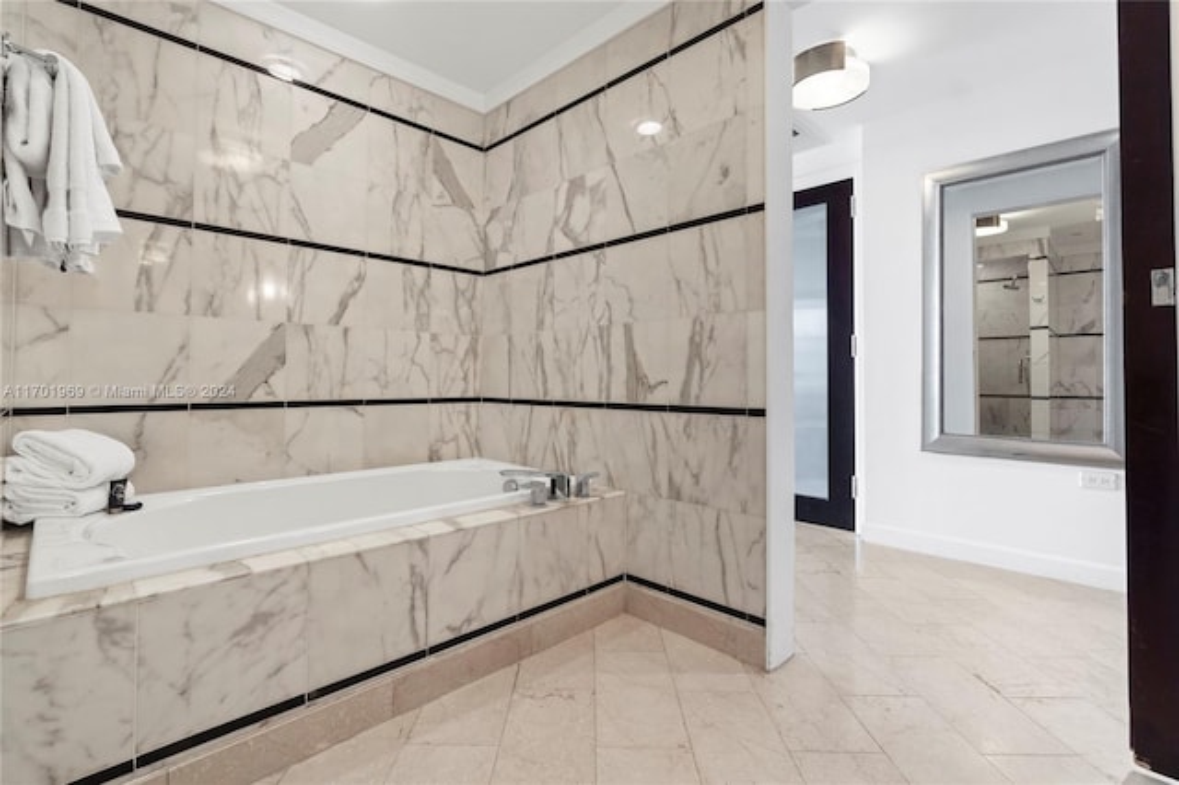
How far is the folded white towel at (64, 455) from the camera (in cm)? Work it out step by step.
Endpoints: (11, 444), (134, 468)
Physical size ≈ 37.8 cm
Apparent size = sqrt((134 - 11)^2 + (468 - 444)^2) = 125 px
Focal length ≈ 540 px
Depth = focal length * physical size / apparent size = 540 * 37.8 / 125 = 163.3 cm
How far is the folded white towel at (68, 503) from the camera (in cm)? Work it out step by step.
Endpoints: (0, 504), (137, 501)
Physical size ≈ 40.1 cm
Apparent size = sqrt((137 - 0)^2 + (504 - 501)^2) = 137 px
Depth = focal length * physical size / apparent size = 540 * 40.1 / 137 = 158.1 cm
